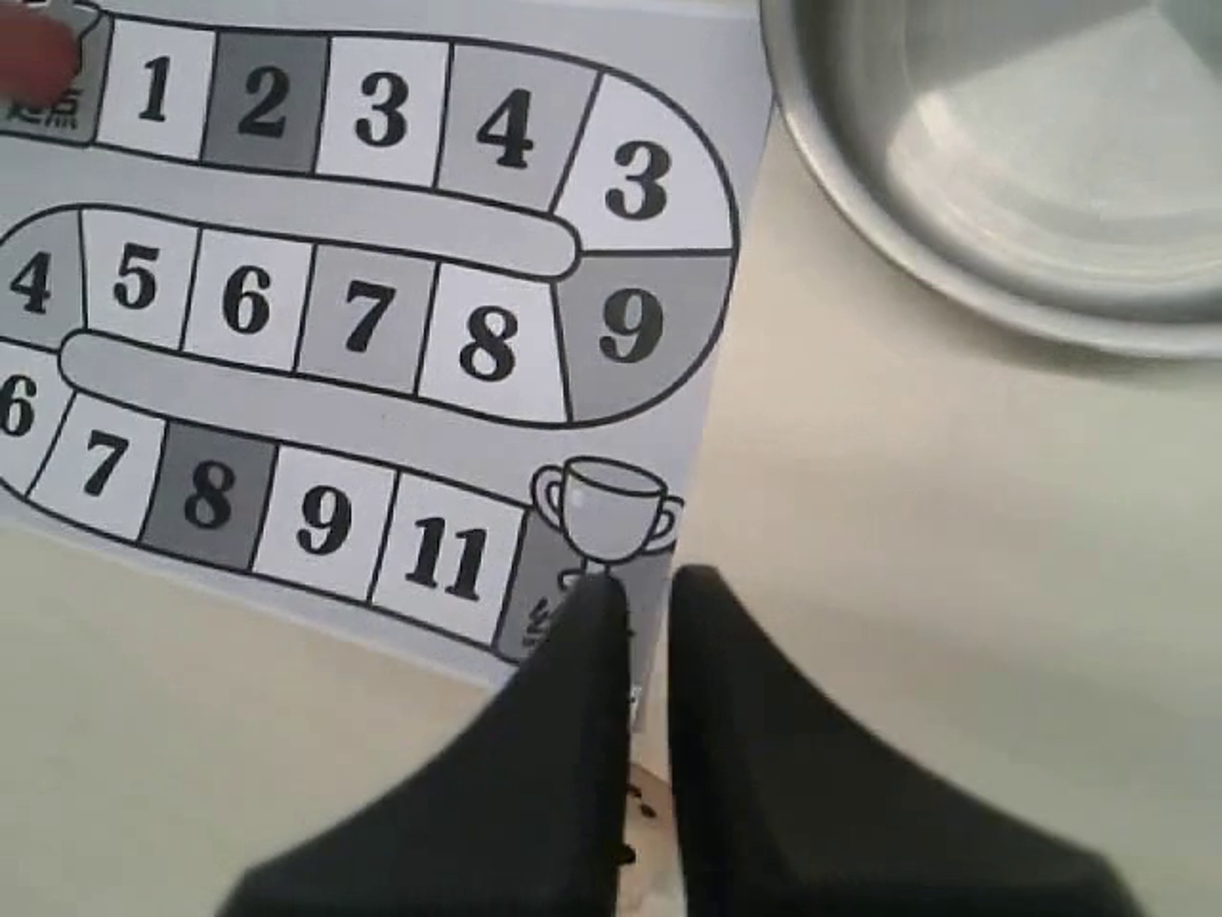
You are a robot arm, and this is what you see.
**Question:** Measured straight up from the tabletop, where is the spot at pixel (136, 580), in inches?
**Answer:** about 0.0 inches

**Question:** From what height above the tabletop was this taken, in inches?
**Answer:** about 10.5 inches

